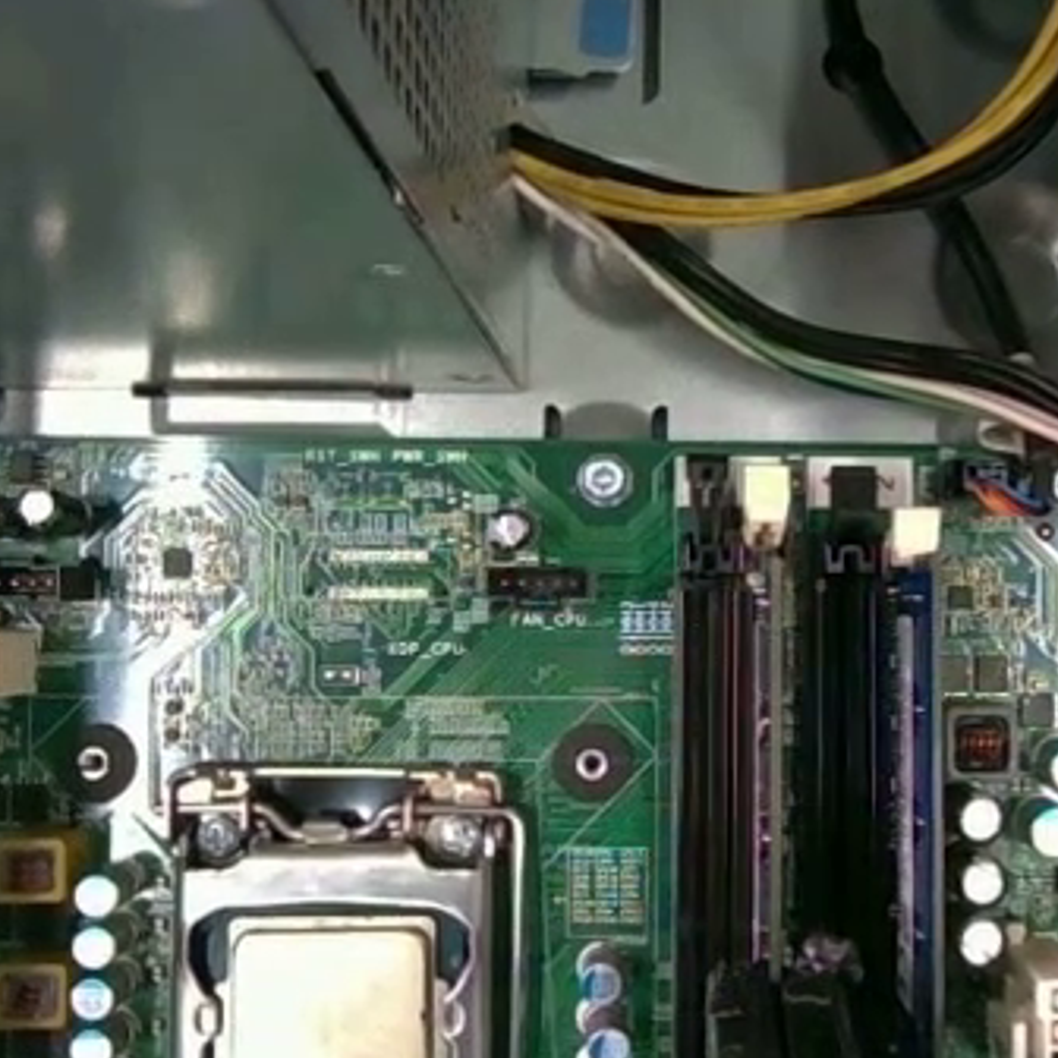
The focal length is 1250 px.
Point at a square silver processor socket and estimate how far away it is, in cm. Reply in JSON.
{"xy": [329, 1028], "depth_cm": 18.2}
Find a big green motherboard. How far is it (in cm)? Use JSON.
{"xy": [193, 813], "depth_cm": 18.6}
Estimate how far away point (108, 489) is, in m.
0.191
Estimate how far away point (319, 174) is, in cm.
9.8
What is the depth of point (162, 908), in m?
0.185
